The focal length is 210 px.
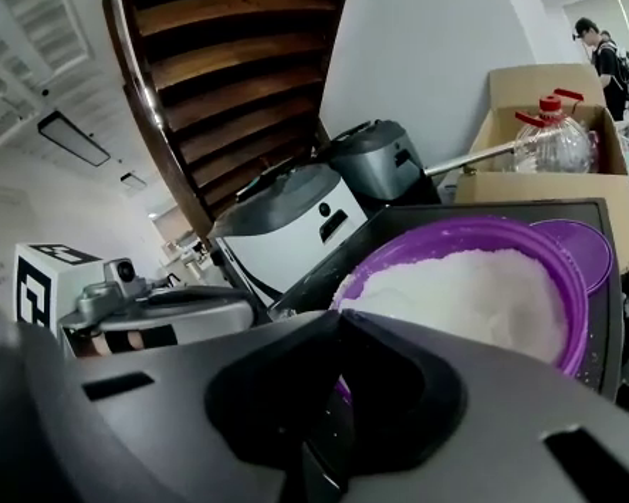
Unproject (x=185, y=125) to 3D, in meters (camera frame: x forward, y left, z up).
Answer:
(1.036, 0.779, 0.688)

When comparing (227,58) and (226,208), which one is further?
(226,208)

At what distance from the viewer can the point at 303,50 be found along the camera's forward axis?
103.9 centimetres

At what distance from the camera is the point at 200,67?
2.671 feet

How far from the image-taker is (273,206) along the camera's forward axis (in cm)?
67.6

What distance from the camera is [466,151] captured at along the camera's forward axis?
1.054 meters

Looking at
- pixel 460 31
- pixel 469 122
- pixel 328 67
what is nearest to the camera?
pixel 460 31

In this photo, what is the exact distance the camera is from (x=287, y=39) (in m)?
0.964

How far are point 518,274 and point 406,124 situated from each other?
1.489 m

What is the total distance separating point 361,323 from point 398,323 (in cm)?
1.7

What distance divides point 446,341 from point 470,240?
134 mm

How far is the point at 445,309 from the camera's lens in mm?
163

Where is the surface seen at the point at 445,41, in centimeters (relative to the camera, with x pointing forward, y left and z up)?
(68.0, -68.9, 110.6)

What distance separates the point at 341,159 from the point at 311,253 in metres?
0.654

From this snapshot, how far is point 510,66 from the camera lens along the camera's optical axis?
1.807 ft

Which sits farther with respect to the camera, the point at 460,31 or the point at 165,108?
the point at 165,108

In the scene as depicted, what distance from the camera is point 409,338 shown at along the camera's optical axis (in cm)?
7.8
